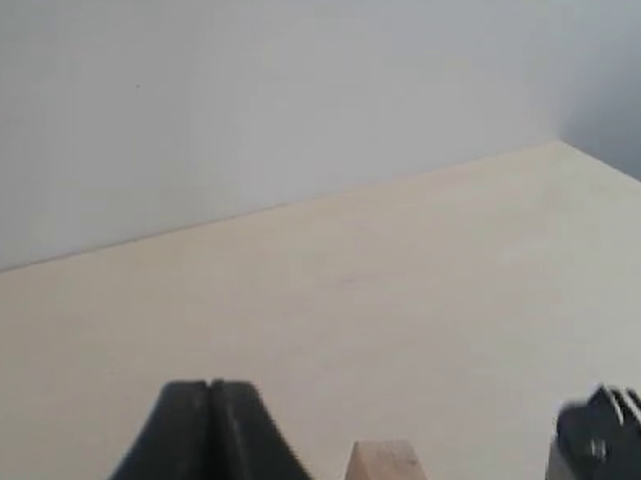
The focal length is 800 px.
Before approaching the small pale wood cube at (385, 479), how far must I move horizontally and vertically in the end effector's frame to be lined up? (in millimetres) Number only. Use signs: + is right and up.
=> (109, -252)
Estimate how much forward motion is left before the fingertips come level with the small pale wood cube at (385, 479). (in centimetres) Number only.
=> 31.5
